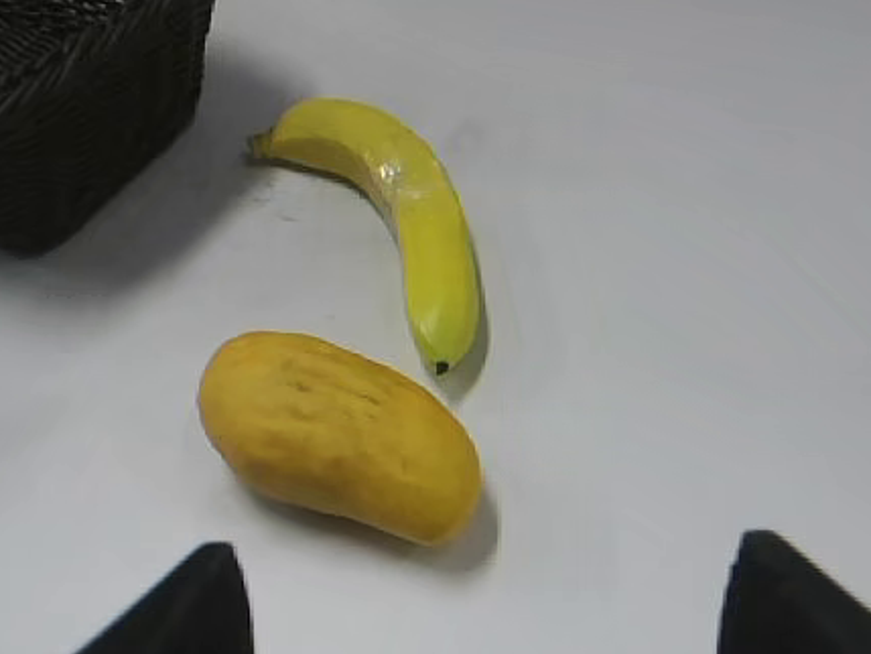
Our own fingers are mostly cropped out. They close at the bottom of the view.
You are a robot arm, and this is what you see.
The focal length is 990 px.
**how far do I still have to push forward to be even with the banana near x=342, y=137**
38.1 cm.

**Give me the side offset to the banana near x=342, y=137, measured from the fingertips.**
Left 6.3 cm.

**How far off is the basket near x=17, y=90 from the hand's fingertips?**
34.0 cm.

